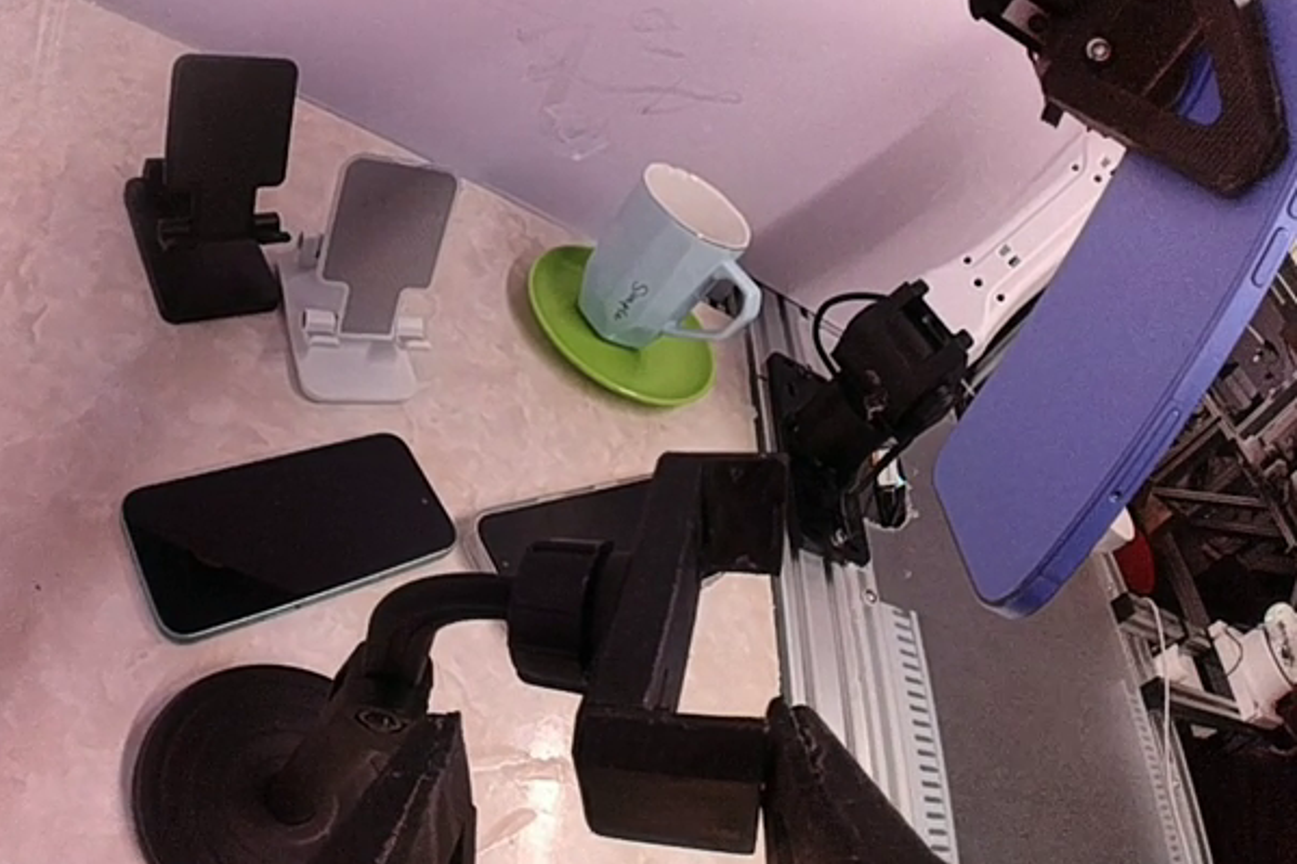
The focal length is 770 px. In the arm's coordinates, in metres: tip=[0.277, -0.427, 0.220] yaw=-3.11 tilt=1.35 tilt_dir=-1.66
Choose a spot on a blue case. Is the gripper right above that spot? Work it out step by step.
Blue case: pixel (1135, 325)
Where the gripper would land: (615, 743)
Offset right in the image ≈ 0.075 m
Offset up in the image ≈ 0.057 m
Image right, in the arm's axes = (cos(yaw), sin(yaw)) = (cos(-3.11), sin(-3.11)) = (-1.000, -0.032)
Image up, in the arm's axes = (-sin(yaw), cos(yaw)) = (0.032, -1.000)
Move = offset right · image right + offset up · image up = 0.075 · (-1.000, -0.032) + 0.057 · (0.032, -1.000) = (-0.073, -0.059) m
Goal = tip + move = (0.277, -0.427) + (-0.073, -0.059) = (0.204, -0.486) m
Length of the move = √((-0.073)² + (-0.059)²) = 0.094 m
Lined up (within 0.02 m)? 0.094 ≥ 0.02, so no
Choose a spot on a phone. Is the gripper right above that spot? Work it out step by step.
Phone: pixel (250, 542)
Where the gripper would land: (615, 743)
Offset right in the image ≈ -0.063 m
Offset up in the image ≈ 0.138 m
Image right, in the arm's axes = (cos(yaw), sin(yaw)) = (cos(-3.11), sin(-3.11)) = (-1.000, -0.032)
Image up, in the arm's axes = (-sin(yaw), cos(yaw)) = (0.032, -1.000)
Move = offset right · image right + offset up · image up = -0.063 · (-1.000, -0.032) + 0.138 · (0.032, -1.000) = (0.067, -0.136) m
Goal = tip + move = (0.277, -0.427) + (0.067, -0.136) = (0.344, -0.563) m
Length of the move = √(0.067² + (-0.136)²) = 0.152 m
Lined up (within 0.02 m)? 0.152 ≥ 0.02, so no
